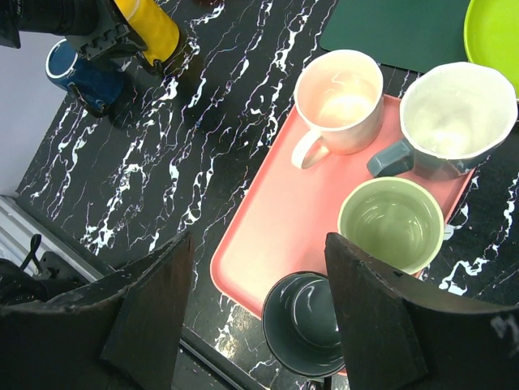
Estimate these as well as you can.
**Which is closest to the pincers, the yellow mug at <147, 18> or the pink tray at <272, 240>?**
The closer one is the pink tray.

**Along the approach vector, what's the offset from the TCP to the light green mug at <390, 215>? Roughly is fine.**
129 millimetres forward.

**Compute the lateral displacement of the light green mug at <390, 215> from the center of the fingertips. Roughly is fine.**
143 millimetres right, roughly.

